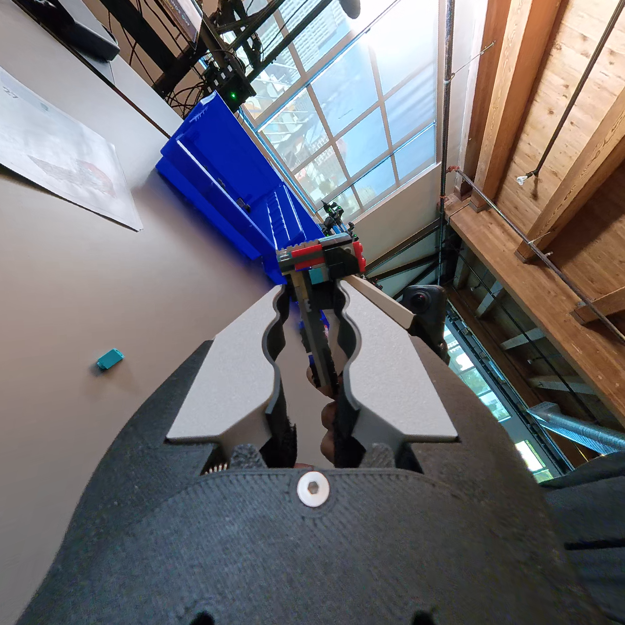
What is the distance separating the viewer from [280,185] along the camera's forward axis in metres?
0.629

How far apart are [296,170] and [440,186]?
2.864 meters

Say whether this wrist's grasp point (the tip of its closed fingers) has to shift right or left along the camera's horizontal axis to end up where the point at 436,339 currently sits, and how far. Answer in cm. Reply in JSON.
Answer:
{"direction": "right", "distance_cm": 9.3}

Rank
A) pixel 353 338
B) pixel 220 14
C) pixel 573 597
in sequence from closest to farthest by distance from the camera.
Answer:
1. pixel 573 597
2. pixel 353 338
3. pixel 220 14

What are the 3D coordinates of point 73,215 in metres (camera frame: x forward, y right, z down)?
(0.201, -0.184, -0.075)

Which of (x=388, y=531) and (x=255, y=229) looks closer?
(x=388, y=531)

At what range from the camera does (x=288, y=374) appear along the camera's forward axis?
1.173ft

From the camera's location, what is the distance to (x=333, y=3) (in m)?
2.183

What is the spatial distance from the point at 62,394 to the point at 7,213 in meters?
0.121

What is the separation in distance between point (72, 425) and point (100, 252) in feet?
0.436

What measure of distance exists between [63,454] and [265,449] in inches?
4.60

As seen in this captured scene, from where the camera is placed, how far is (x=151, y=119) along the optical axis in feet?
1.418

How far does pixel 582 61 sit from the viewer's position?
230.6 centimetres

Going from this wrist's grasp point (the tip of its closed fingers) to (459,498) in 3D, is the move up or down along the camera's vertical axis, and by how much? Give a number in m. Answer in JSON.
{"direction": "down", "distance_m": 0.051}

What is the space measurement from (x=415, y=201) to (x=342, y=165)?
6.137ft

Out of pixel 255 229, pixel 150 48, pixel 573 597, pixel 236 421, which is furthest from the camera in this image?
pixel 150 48

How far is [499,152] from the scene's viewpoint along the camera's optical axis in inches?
140.38

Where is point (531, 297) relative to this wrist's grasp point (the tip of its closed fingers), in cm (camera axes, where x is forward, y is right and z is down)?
(400.2, 346.3, -22.9)

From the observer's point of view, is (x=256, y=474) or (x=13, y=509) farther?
(x=13, y=509)

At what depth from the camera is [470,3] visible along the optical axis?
246.8 cm

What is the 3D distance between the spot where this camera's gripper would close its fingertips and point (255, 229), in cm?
29.6

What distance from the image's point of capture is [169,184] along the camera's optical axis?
14.19 inches

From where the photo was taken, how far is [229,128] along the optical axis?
0.542m

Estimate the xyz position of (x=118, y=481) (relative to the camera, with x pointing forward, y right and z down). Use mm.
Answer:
(55, -41, 35)

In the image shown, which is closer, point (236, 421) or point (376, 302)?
point (236, 421)

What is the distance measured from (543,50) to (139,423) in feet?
13.713

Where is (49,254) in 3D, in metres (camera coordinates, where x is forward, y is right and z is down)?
(0.170, -0.170, -0.038)
